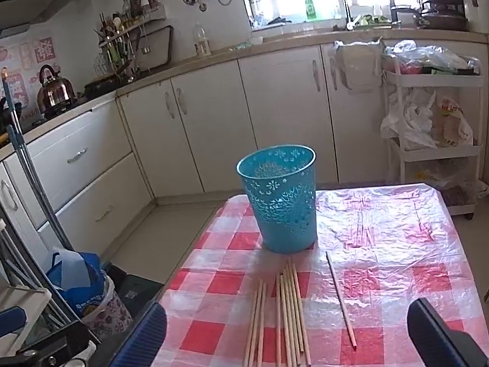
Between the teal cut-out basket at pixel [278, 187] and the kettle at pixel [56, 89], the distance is 160.0 cm.
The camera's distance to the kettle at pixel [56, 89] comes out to 114.2 cm.
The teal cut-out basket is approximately 10.7 cm in width.
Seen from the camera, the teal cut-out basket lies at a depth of 43.7 cm.
